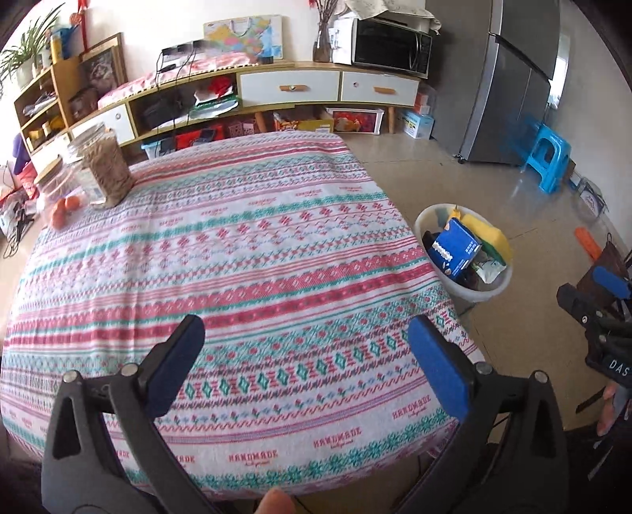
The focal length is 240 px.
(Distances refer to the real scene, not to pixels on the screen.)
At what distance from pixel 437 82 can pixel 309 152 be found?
1276 mm

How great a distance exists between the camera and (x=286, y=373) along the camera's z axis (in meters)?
0.193

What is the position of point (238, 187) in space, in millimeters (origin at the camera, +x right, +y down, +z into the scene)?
(-106, -97, 366)

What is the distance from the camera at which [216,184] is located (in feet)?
1.219

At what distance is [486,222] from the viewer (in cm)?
34.3

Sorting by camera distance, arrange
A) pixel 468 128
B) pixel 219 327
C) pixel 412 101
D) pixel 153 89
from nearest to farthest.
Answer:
1. pixel 219 327
2. pixel 153 89
3. pixel 468 128
4. pixel 412 101

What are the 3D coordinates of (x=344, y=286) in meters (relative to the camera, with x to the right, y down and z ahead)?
(0.041, 0.040, 0.252)

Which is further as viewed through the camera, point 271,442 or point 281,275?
point 281,275

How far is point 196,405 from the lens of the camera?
16.5 cm

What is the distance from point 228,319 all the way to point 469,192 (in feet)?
3.822

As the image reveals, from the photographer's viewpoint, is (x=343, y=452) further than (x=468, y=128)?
No

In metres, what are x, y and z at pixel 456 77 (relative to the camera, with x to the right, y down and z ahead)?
(0.830, -0.941, 0.891)

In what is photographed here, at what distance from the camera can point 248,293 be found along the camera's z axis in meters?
0.246

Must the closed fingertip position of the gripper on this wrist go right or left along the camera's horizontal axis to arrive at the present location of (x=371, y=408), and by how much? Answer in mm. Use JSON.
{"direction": "right", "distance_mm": 56}

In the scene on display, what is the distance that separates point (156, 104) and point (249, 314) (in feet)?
3.699

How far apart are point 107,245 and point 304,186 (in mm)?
325

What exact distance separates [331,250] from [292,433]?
7.88 inches

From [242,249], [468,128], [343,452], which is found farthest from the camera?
[468,128]

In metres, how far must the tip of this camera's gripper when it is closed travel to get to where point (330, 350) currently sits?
0.097

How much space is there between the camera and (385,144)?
3.880ft

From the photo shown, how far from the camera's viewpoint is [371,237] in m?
0.302

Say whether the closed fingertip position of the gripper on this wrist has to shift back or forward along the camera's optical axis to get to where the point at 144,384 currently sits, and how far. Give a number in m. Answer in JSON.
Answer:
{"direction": "back", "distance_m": 0.074}

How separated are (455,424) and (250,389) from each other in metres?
0.194

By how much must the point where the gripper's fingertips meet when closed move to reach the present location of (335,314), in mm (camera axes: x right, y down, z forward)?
(29, 30, 100)

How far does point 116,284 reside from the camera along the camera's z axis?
0.237 metres

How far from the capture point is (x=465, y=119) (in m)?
0.967
